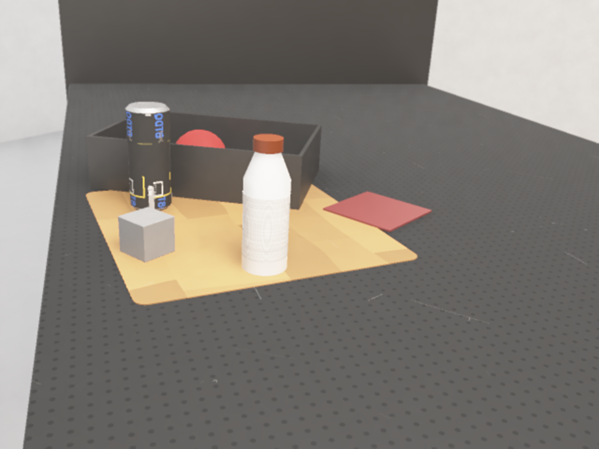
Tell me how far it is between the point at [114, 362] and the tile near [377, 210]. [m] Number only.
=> 0.449
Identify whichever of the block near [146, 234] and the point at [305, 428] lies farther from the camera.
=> block near [146, 234]
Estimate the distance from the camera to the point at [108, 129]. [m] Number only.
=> 0.897
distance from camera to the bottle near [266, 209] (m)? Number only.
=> 0.616
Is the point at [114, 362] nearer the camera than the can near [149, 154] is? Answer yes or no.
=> Yes.
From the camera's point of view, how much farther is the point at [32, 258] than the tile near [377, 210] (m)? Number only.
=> 1.626
